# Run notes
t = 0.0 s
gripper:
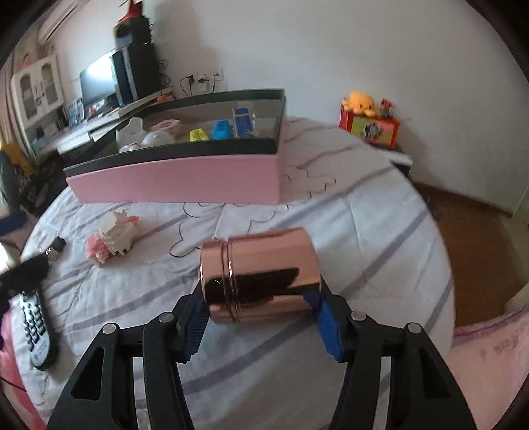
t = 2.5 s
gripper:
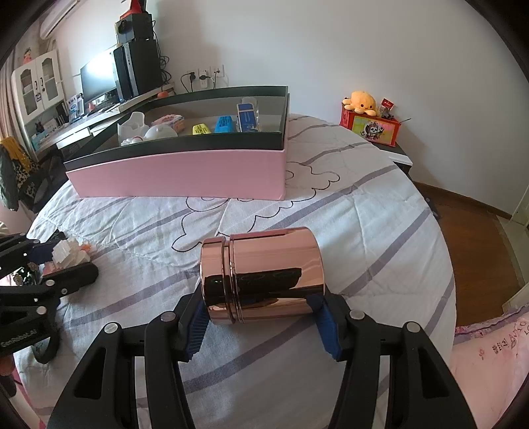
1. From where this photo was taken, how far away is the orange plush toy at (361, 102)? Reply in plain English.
Close to 80.7 centimeters.
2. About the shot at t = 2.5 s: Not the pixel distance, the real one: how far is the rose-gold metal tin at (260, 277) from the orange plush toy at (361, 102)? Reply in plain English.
Somewhere around 110.5 centimeters.
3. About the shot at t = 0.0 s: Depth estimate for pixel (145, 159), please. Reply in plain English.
Roughly 14.9 centimeters.
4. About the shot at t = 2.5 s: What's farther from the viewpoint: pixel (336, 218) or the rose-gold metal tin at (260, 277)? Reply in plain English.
That would be pixel (336, 218).
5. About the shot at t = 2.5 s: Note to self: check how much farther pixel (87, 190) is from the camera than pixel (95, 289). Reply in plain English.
Around 7.4 centimeters deeper.
